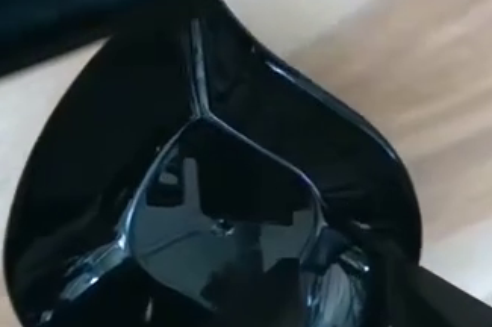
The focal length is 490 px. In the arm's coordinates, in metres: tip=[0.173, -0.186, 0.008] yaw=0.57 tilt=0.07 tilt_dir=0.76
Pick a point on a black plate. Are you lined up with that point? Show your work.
Black plate: at (194, 209)
Where the gripper would land: (346, 279)
Offset right in the picture ~ -0.033 m
Offset up in the picture ~ 0.017 m
Picture right, in the arm's axes = (cos(yaw), sin(yaw)) = (cos(0.57), sin(0.57)) = (0.842, 0.540)
Picture up, in the arm's axes = (-sin(yaw), cos(yaw)) = (-0.540, 0.842)
Move = offset right * picture right + offset up * picture up = -0.033 * (0.842, 0.540) + 0.017 * (-0.540, 0.842) = (-0.037, -0.004) m
Goal = tip + move = (0.173, -0.186) + (-0.037, -0.004) = (0.136, -0.190) m
Length of the move = sqrt((-0.037)**2 + (-0.004)**2) = 0.037 m
Lined up (within 0.02 m)? 0.037 >= 0.02, so no
